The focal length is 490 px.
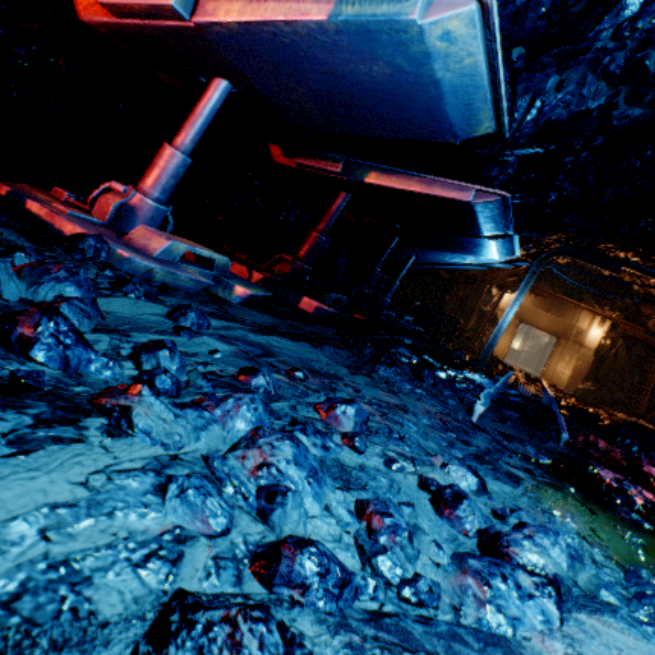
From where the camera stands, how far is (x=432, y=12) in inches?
96.0

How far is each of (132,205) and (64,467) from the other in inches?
130

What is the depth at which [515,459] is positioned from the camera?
11.3 ft

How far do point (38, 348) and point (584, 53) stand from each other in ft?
14.9

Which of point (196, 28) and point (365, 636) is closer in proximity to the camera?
point (365, 636)

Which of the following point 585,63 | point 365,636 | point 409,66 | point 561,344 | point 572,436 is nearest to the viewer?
point 365,636

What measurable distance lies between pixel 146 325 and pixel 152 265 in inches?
33.2

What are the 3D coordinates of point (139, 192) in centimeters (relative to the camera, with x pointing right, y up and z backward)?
(-154, 113, -396)

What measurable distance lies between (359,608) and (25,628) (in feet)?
2.32

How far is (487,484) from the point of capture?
2.57 m

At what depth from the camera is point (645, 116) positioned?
4.25 m

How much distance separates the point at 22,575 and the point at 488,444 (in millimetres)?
3137

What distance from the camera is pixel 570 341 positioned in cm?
2217

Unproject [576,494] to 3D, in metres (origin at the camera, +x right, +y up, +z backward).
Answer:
(1.74, -1.14, -3.47)

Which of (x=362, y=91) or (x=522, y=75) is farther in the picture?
(x=522, y=75)

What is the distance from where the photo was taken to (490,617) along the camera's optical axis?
52.3 inches

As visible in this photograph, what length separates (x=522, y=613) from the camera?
55.3 inches

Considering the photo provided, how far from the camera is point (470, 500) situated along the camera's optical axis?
1.90 meters

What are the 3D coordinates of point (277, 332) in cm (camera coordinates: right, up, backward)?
(-36, -1, -357)

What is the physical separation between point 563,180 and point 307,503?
7.84 meters

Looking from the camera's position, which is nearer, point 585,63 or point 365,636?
point 365,636

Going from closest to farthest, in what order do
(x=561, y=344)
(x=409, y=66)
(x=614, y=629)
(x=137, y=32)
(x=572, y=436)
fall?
(x=614, y=629) < (x=409, y=66) < (x=137, y=32) < (x=572, y=436) < (x=561, y=344)

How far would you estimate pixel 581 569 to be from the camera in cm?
195
